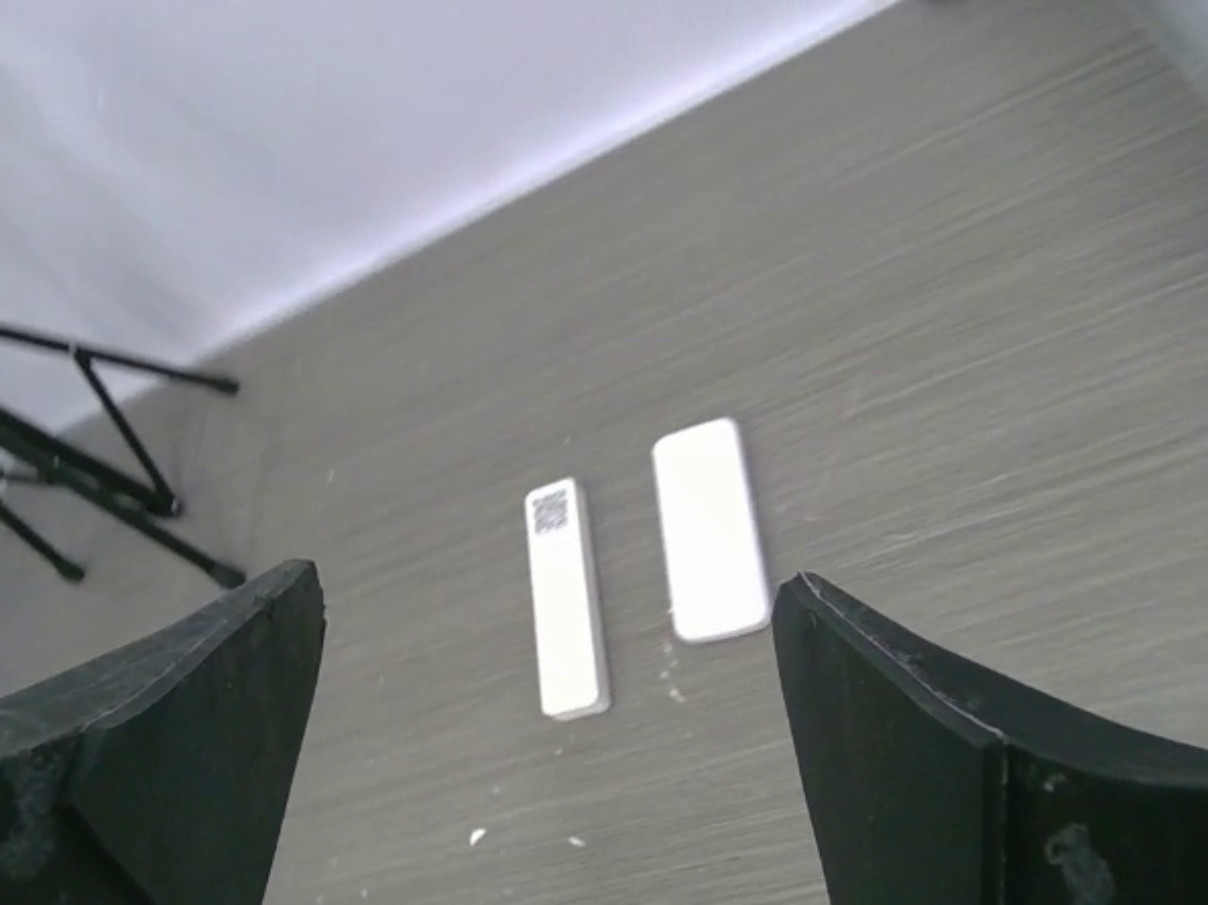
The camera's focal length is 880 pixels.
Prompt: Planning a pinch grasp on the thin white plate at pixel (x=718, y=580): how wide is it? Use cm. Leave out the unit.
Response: 5.2

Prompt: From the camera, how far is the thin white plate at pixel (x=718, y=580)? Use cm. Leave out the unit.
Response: 48.3

